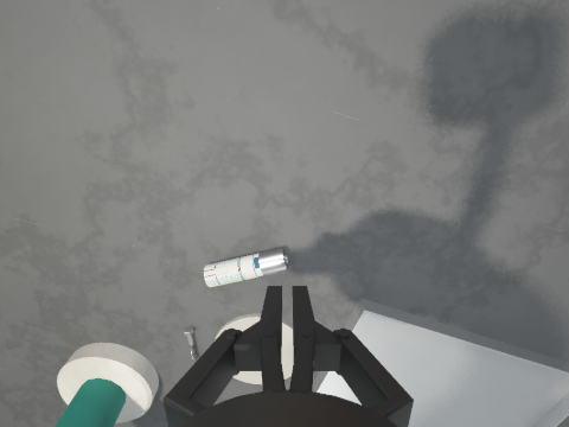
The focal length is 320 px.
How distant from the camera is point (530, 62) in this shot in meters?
0.201

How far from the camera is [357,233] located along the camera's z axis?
252mm

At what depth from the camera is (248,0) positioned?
0.625 feet

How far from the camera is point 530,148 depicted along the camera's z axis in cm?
22.3

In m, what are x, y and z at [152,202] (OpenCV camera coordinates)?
(-0.101, -0.009, 0.244)

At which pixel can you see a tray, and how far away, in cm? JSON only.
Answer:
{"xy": [464, 374], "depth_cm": 30.7}

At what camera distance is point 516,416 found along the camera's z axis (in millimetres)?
329

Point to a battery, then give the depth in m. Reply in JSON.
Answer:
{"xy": [245, 267], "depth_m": 0.247}

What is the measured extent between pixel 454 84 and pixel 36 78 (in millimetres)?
273

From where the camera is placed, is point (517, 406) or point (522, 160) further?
point (517, 406)

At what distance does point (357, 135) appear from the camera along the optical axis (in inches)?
8.71

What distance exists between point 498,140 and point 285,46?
15.7 cm

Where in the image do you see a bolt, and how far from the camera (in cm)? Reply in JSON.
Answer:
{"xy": [191, 342], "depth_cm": 29.3}

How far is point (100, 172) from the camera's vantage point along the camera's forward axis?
23.6 cm

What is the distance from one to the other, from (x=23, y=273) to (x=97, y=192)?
111 mm

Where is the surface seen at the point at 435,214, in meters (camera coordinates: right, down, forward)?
(0.114, 0.000, 0.244)

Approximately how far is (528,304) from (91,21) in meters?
0.388

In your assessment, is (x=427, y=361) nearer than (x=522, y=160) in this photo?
No

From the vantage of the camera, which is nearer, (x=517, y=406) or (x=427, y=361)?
(x=427, y=361)

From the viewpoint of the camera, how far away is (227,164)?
0.231 m
